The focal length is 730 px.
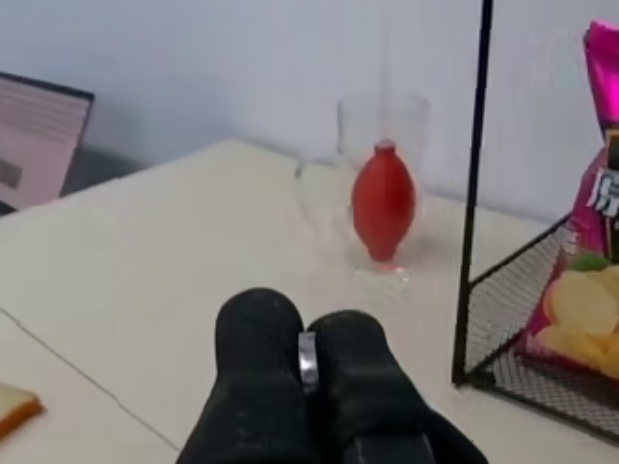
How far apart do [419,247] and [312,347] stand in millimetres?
509

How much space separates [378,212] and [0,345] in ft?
0.936

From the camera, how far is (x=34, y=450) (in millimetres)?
375

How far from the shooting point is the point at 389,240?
0.557 metres

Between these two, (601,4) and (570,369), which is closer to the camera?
(570,369)

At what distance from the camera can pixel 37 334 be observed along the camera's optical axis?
0.488 m

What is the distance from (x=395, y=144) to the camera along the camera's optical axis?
54.5 centimetres

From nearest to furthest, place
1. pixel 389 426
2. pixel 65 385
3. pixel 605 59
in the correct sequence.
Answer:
pixel 389 426
pixel 605 59
pixel 65 385

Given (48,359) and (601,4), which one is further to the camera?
(601,4)

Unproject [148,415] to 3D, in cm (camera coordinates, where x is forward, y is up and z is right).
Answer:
(40.2, -10.5, -9.2)

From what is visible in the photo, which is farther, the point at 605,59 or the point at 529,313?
the point at 529,313

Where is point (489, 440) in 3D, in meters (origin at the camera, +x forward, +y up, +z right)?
(0.380, -0.109, 0.092)

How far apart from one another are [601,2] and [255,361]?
1.750ft

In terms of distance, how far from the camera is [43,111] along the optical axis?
1.049m

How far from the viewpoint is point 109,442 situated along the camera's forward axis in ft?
1.248

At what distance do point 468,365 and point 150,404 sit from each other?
188 mm

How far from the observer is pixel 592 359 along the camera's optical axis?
1.260 feet

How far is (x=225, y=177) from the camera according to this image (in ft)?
2.508

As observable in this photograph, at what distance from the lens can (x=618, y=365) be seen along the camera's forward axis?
0.377m

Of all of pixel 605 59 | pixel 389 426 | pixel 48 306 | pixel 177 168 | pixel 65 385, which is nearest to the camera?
pixel 389 426

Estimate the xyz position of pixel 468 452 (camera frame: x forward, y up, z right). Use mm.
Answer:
(74, -22, 16)

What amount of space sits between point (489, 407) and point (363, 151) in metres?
0.216

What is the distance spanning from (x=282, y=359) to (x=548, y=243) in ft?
1.307
